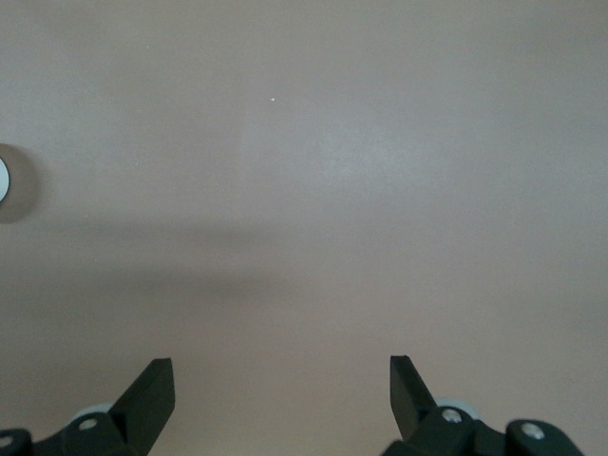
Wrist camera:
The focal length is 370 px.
Looking through the camera, point 30,17 is about 52.9 centimeters away.
Looking through the camera, point 498,117 is about 57.0 centimeters away.
In this image, the depth of point 448,339 is roughly 61.3 centimeters.
Between point 192,143 and point 448,339, the distance is 52.2 centimeters.
The Euclidean distance from point 30,17 to point 158,140 measures 24.5 centimeters.
